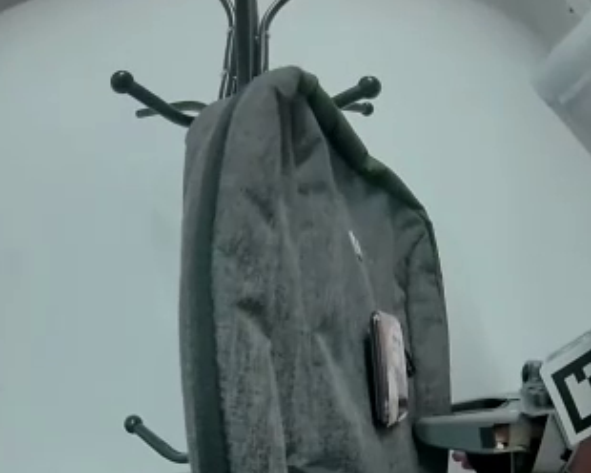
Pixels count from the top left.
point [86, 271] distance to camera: 17.6 inches
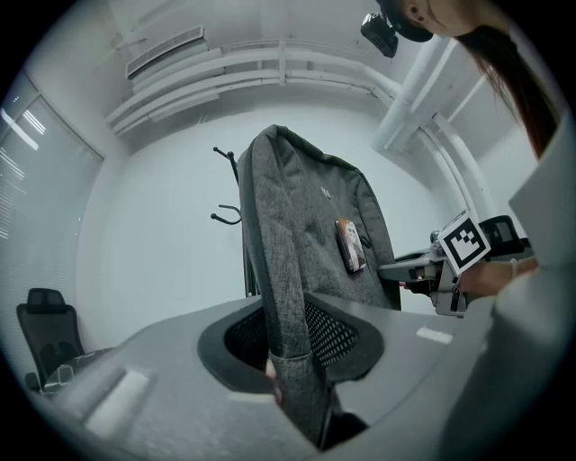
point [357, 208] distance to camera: 10.1 inches
